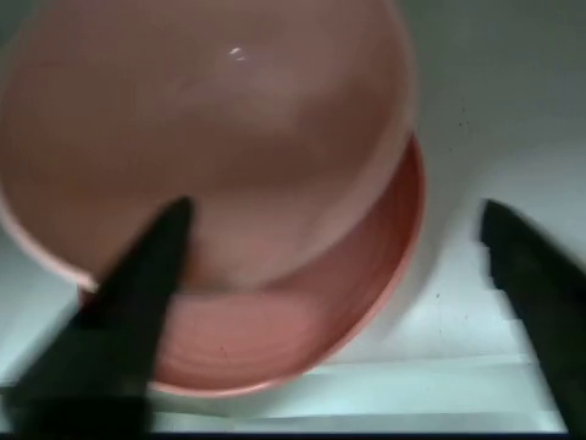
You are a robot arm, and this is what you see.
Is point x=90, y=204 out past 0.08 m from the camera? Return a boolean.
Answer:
True
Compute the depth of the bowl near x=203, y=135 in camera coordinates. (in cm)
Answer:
18.7
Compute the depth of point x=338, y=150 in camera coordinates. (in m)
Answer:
0.161
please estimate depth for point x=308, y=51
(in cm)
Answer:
16.5
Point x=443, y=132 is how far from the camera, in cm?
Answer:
16.7
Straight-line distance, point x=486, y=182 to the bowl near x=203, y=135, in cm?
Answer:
12.5
